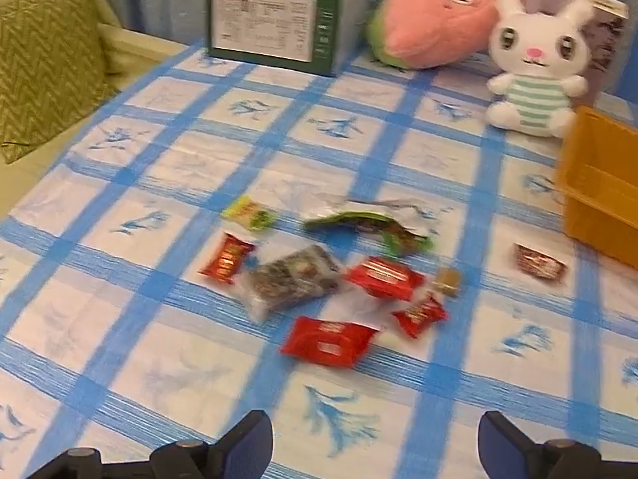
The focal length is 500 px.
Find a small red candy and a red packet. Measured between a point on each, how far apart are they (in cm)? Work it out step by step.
Small red candy: at (420, 314), depth ≈ 37.9 cm
Red packet: at (328, 340), depth ≈ 34.3 cm
Difference across the image ≈ 6.9 cm
Depth difference = 37.9 - 34.3 = 3.6 cm
Distance = √(difference across the image² + depth difference²) = √(6.9² + 3.6²) = 7.8 cm
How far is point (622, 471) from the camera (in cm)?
8.6
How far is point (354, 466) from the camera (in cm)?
31.3
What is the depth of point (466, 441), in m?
0.334
